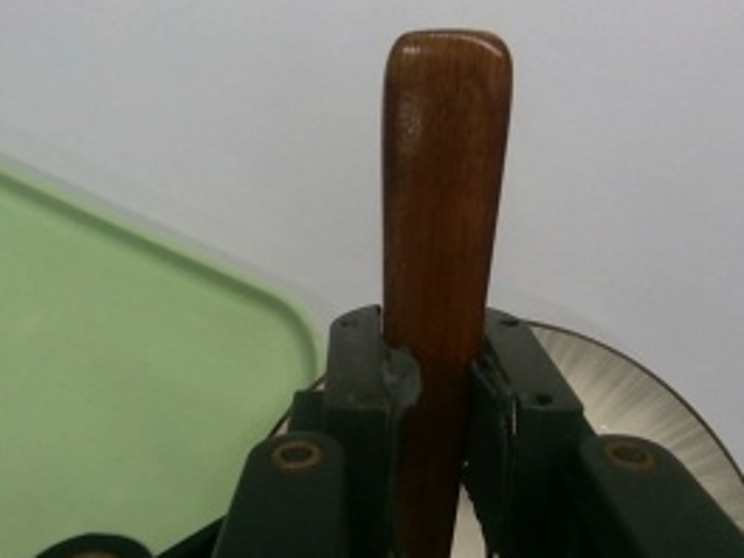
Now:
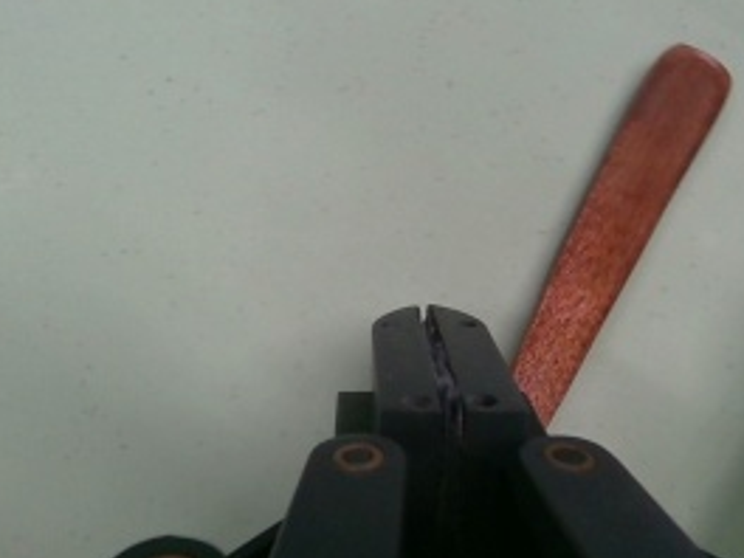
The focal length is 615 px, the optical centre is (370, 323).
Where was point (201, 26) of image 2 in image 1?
out of view
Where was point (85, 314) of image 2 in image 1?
out of view
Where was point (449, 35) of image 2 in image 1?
[60, 357]
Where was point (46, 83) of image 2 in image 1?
out of view
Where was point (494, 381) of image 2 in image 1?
on the gripper
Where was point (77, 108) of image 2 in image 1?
out of view
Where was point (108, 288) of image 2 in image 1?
out of view
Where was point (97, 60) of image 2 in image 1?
out of view
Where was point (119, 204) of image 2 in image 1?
out of view
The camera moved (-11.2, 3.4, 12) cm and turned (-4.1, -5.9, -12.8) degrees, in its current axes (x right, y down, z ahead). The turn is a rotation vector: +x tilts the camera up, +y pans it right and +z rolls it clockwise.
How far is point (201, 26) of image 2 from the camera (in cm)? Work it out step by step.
Same point in image 1: out of view, so can't triangulate
Estimated depth ≈ 13.5 cm
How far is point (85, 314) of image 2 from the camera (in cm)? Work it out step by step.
Same point in image 1: out of view, so can't triangulate
Estimated depth ≈ 12.2 cm
